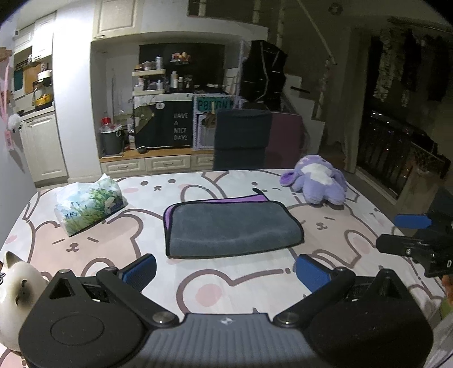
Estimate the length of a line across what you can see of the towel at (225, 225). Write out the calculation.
Physical size ≈ 30.6 cm
Endpoints: (164, 236), (292, 215)
Size in the image = sqrt((292 - 164)^2 + (236 - 215)^2) = 130 px
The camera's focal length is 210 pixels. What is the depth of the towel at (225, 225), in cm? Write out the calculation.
Depth = focal length * physical size / size in the image = 210 * 30.6 / 130 = 49.4 cm
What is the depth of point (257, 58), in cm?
163.6
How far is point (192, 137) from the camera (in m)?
2.11
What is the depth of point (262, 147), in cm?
138.3
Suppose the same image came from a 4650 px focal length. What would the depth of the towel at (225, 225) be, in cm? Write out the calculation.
Depth = focal length * physical size / size in the image = 4650 * 30.6 / 130 = 1094.5 cm
